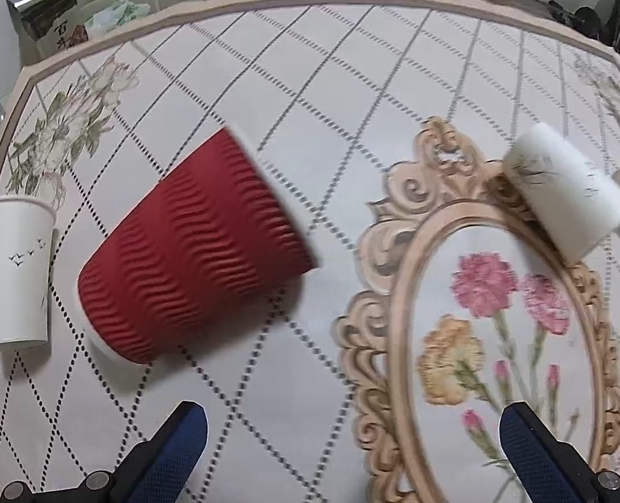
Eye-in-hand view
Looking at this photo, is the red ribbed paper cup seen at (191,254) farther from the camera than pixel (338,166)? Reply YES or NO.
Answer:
NO
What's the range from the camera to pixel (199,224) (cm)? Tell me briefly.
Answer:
Pixel (199,224) lies at roughly 13.3 cm from the camera.
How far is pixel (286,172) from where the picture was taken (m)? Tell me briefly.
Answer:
Pixel (286,172) appears at a camera distance of 0.229 m.
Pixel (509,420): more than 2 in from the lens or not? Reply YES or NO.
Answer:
YES
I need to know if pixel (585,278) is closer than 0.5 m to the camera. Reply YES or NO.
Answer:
YES
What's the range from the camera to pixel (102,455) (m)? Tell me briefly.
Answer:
Pixel (102,455) has a depth from the camera of 0.163 m.
